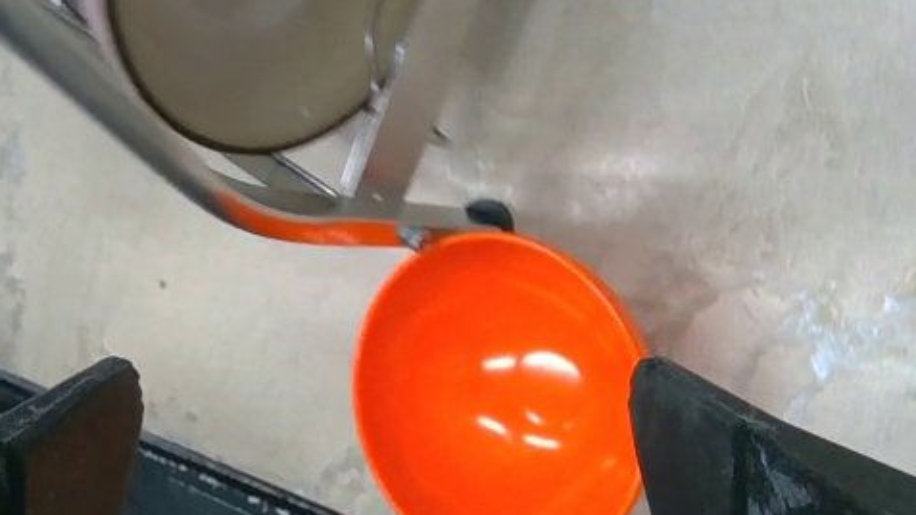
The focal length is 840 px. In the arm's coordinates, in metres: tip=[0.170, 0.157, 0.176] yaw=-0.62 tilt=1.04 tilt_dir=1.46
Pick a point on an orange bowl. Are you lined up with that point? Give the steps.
Orange bowl: at (500, 350)
Where the gripper would land if it went straight down: (714, 316)
Offset right in the image ≈ -0.065 m
Offset up in the image ≈ -0.014 m
Image right, in the arm's axes = (cos(yaw), sin(yaw)) = (cos(-0.62), sin(-0.62)) = (0.814, -0.581)
Image up, in the arm's axes = (-sin(yaw), cos(yaw)) = (0.581, 0.814)
Move = offset right × image right + offset up × image up = -0.065 × (0.814, -0.581) + (-0.014) × (0.581, 0.814) = (-0.061, 0.026) m
Target = tip + move = (0.170, 0.157) + (-0.061, 0.026) = (0.109, 0.183) m
Length of the move = √((-0.061)² + 0.026²) = 0.066 m
Lined up (within 0.02 m)? 0.066 ≥ 0.02, so no
